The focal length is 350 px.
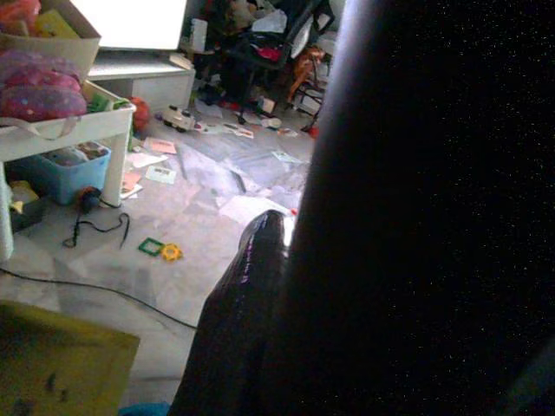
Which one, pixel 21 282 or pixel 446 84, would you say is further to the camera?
pixel 21 282

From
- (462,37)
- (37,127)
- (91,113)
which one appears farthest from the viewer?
(91,113)

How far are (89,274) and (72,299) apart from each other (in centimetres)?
9.8

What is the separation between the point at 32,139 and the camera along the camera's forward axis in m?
0.897

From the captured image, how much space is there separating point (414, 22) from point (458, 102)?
0.041 feet

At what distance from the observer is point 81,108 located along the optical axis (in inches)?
38.63

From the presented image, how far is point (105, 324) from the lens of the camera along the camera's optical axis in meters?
0.932

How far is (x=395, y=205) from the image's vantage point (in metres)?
0.060

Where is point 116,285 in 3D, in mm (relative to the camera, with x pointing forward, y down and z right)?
(1041, 236, -472)

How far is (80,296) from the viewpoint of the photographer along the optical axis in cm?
97.4

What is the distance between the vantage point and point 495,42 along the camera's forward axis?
45 mm

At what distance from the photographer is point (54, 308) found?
92.4cm

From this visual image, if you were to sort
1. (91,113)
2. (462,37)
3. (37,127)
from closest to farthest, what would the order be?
(462,37) < (37,127) < (91,113)

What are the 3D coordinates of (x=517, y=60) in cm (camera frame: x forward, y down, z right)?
(4.4, -1.8, 3.0)

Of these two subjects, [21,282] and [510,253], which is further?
[21,282]

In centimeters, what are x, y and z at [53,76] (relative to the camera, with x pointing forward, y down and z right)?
(89.9, -32.7, -56.8)

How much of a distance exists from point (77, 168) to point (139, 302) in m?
0.515

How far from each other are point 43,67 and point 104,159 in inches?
17.01

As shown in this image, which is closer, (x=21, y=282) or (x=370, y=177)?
(x=370, y=177)

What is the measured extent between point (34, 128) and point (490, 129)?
1067 mm

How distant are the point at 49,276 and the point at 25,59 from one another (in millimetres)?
572

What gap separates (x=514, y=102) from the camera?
45 millimetres

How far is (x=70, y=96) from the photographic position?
0.938 metres
